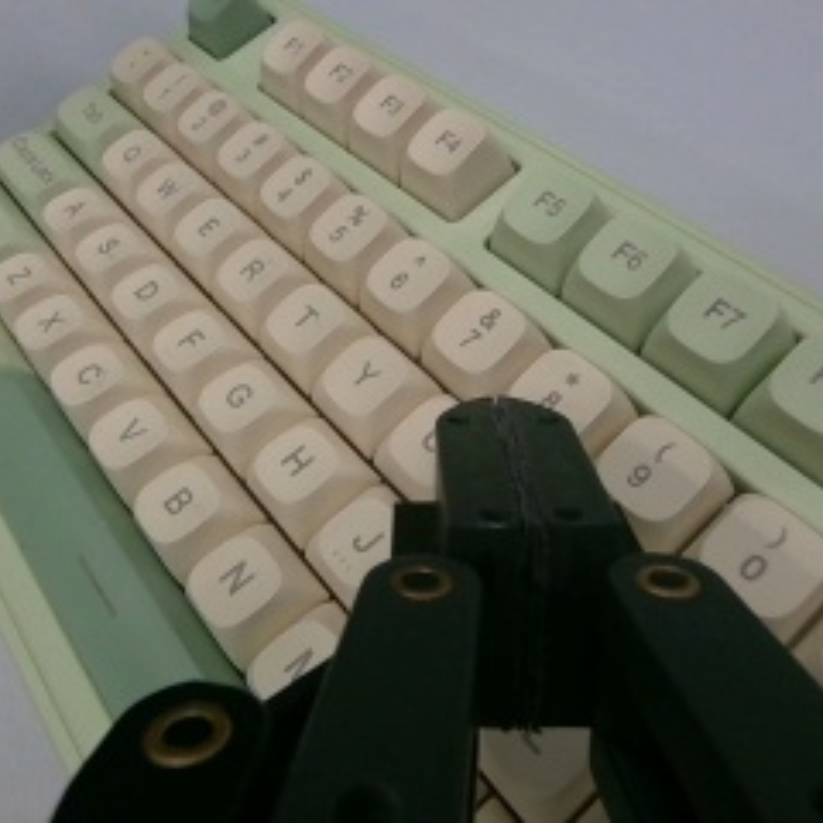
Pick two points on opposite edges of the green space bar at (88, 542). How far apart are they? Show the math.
Real size ≈ 1.8 cm
Edges: (36, 577), (127, 517)
Size in pixels = √((127 - 36)² + (577 - 517)²) = 109 px
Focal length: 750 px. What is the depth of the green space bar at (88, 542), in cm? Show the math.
Distance = focal length · real size / size in pixels = 750 · 1.8 / 109 = 12.4 cm
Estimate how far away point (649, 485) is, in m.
0.108
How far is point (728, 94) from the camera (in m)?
0.201
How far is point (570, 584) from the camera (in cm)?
7.6
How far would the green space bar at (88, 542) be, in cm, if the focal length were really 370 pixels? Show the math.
Distance = focal length · real size / size in pixels = 370 · 1.8 / 109 = 6.1 cm
